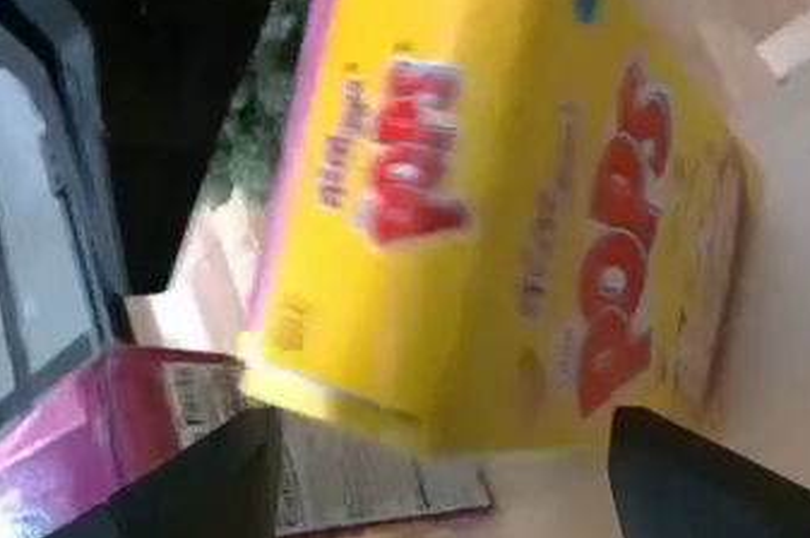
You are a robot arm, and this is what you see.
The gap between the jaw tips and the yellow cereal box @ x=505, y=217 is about 32 millimetres.
